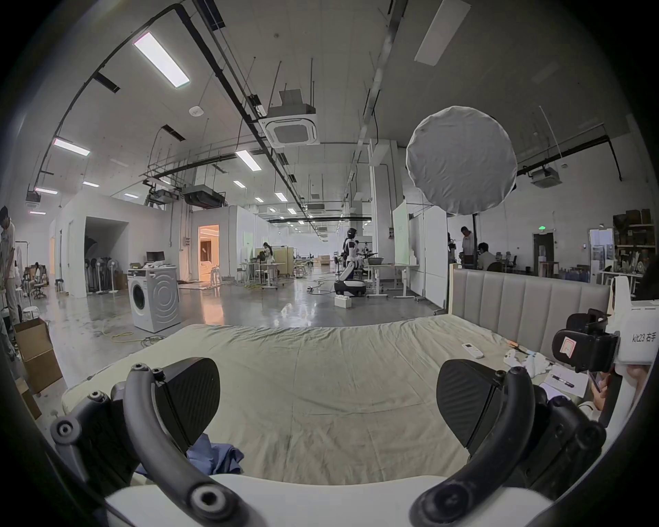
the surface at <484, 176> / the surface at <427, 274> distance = 2.75 m
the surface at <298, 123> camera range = 2.80 m
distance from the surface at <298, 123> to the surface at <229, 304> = 3.75 m
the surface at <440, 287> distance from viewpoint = 2.87 m
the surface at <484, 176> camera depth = 0.99 m
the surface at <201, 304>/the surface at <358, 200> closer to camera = The surface at <201, 304>
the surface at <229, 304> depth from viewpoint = 3.71 m
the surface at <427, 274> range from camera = 3.49 m
